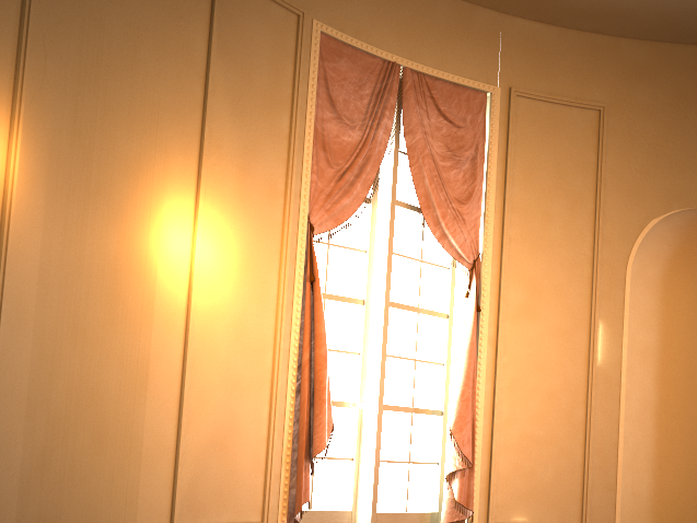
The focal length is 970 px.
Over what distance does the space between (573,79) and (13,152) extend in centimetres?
415

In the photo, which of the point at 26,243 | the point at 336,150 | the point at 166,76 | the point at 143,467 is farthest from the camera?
the point at 336,150

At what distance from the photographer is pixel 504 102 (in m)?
6.32

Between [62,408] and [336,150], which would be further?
[336,150]

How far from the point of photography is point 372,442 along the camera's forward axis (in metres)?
5.64

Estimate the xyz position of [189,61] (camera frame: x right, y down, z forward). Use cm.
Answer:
(-74, -93, 471)

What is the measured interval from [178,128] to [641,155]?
3314 millimetres

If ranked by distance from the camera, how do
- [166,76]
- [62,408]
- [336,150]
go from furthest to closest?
[336,150]
[166,76]
[62,408]

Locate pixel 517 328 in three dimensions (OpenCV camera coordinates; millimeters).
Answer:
(1068, 426, 6108)

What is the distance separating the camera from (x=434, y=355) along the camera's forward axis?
20.0ft

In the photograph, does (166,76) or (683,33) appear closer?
(166,76)

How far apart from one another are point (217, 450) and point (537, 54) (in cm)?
342

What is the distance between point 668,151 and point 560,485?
2.33m

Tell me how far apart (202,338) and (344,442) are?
4.47ft

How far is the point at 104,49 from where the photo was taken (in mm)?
4108

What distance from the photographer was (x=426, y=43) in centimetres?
610

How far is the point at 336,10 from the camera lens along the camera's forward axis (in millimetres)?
5675

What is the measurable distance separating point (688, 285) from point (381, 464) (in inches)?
105

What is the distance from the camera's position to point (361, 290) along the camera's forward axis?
19.2 ft

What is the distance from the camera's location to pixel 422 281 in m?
6.07

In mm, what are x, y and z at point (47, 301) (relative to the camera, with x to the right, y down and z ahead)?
(-1126, 153, 3674)

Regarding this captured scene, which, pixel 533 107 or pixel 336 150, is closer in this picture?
pixel 336 150

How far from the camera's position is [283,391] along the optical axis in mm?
5137
